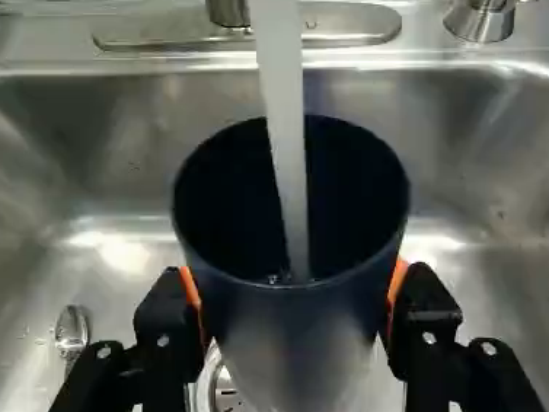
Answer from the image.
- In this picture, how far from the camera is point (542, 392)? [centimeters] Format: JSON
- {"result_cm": 30.0}
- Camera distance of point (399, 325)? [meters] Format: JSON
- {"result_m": 0.129}
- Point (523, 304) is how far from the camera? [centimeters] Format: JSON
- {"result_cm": 32.6}
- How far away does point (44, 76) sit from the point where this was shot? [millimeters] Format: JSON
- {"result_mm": 295}
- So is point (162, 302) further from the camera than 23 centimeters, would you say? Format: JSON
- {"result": false}
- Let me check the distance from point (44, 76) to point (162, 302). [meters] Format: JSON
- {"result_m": 0.268}
